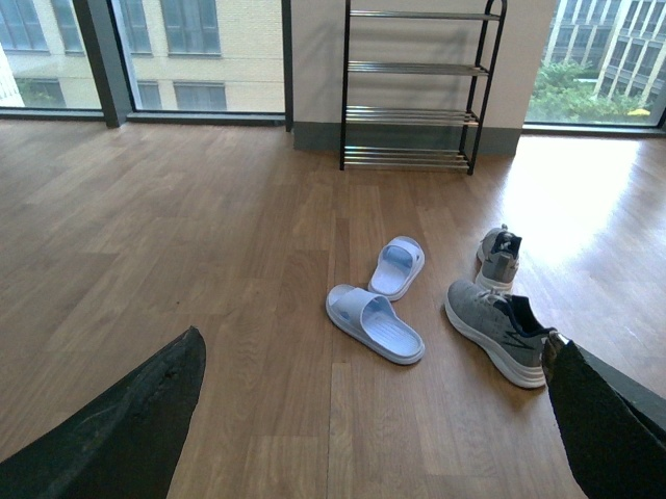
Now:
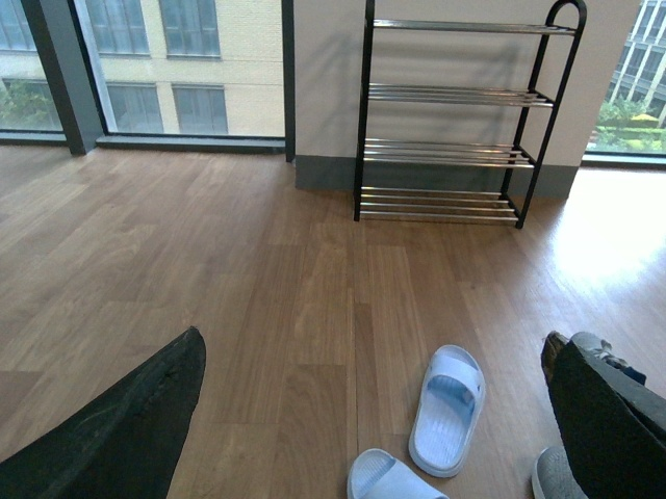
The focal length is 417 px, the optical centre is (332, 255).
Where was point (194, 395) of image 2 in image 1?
on the gripper
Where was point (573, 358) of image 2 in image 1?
on the gripper
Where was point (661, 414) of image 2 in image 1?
on the gripper
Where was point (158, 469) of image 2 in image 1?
on the gripper
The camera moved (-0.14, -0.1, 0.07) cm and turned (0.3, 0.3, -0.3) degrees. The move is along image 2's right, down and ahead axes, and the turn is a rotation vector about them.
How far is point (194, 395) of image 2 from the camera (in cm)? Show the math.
In image 1: it moves with the camera, so can't triangulate
Depth by eye ~ 9.3 cm
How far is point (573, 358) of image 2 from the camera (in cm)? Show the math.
In image 1: it moves with the camera, so can't triangulate
Depth by eye ~ 8.7 cm
